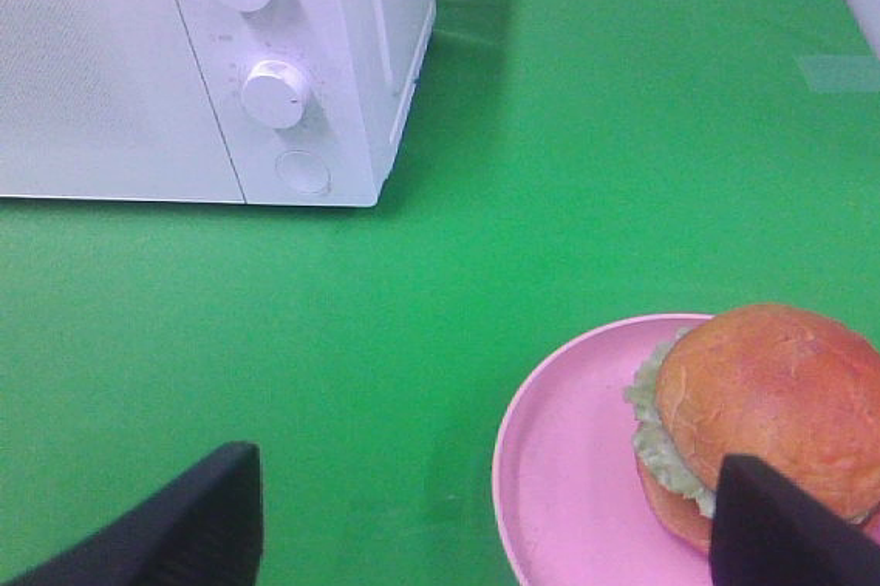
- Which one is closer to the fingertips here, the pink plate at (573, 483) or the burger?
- The burger
